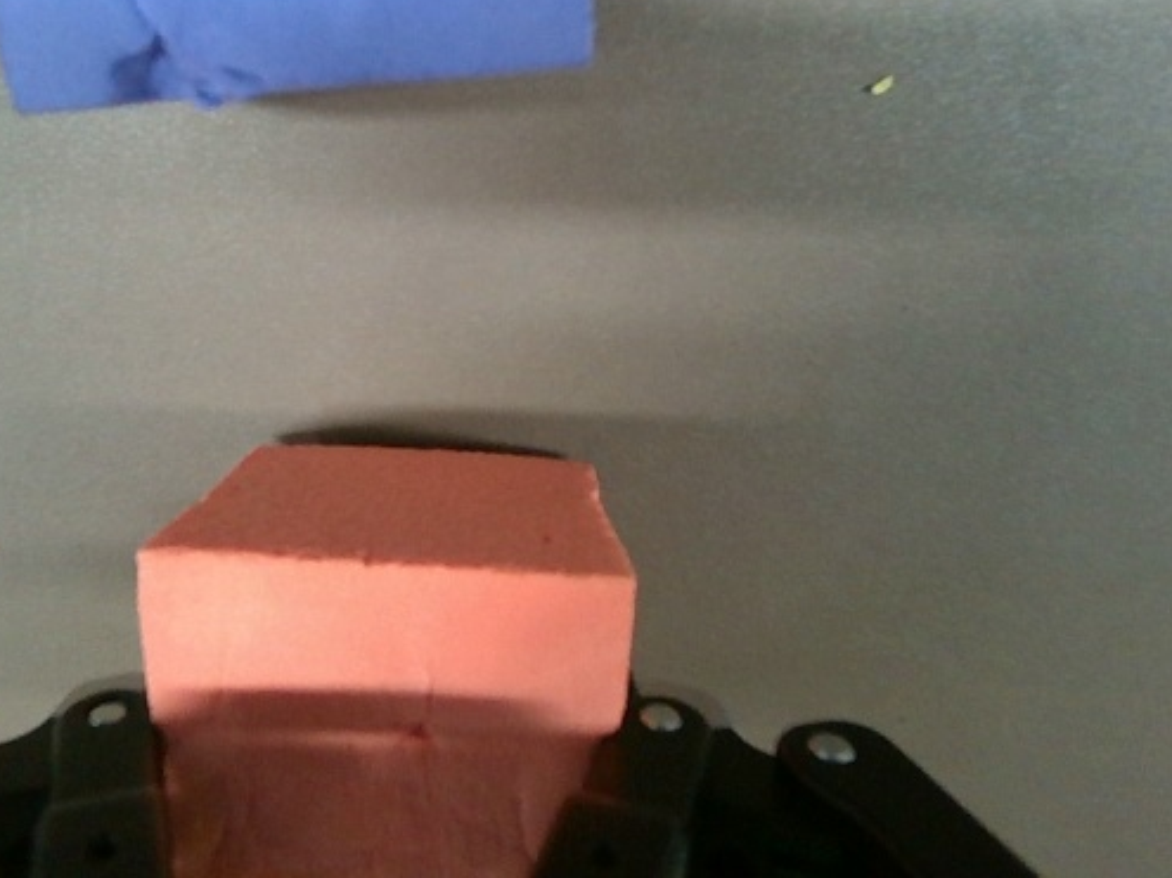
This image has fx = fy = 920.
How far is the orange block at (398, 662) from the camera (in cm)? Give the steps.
True span: about 5.9 cm
Endpoints: (145, 662), (628, 662)
Span in pixels = 628 - 145 = 483 px
Distance from the camera = focal length * true span / span in pixels = 920 * 5.9 / 483 = 11.2 cm
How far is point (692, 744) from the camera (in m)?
0.110
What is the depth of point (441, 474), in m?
0.150
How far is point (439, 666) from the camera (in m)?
0.111
